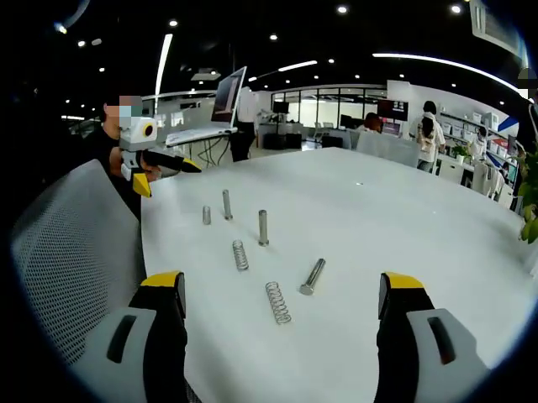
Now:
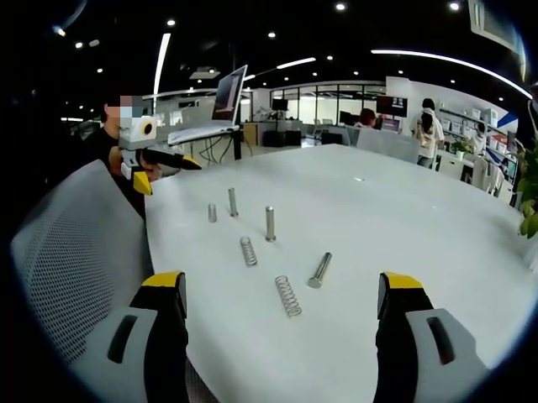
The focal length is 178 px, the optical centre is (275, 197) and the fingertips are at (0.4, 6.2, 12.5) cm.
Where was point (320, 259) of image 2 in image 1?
[313, 265]
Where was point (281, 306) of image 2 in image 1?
[270, 312]
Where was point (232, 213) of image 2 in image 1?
[226, 216]
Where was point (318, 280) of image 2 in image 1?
[309, 286]
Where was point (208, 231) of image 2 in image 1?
[203, 233]
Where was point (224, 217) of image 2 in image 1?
[218, 219]
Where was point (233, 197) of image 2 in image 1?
[227, 200]
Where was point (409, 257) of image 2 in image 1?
[408, 260]
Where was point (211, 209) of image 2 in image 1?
[205, 211]
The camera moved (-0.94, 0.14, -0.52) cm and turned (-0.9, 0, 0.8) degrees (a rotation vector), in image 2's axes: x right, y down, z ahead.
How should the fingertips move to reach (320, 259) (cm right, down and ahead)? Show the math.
In image 1: (313, 265)
Lens distortion: small
With the camera's turn undone = (313, 265) rotated by (0.9, 0, -0.8) degrees = (314, 261)
Shift in x = 314 - 320 = -6 px, too small to triangulate
Depth by eye ≈ 24.1 cm
Right of the camera ≈ 6.5 cm
Down from the camera ≈ 8.9 cm
From the fingertips = (right, down, depth) - fingertips = (6.5, 8.9, 24.1) - (0.4, 6.2, 12.5) = (6.1, 2.7, 11.6) cm
Would closing now pinch that exact spot? no
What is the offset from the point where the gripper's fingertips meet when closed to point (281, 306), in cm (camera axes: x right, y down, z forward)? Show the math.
In image 1: (270, 312)
Lens distortion: too large to triangulate
Depth by eye ≈ 17.3 cm
Right of the camera ≈ 0.6 cm
Down from the camera ≈ 12.2 cm
From the fingertips = (right, down, depth) - fingertips = (0.6, 12.2, 17.3) - (0.4, 6.2, 12.5) = (0.2, 6.0, 4.8) cm
Would closing now pinch that exact spot? no
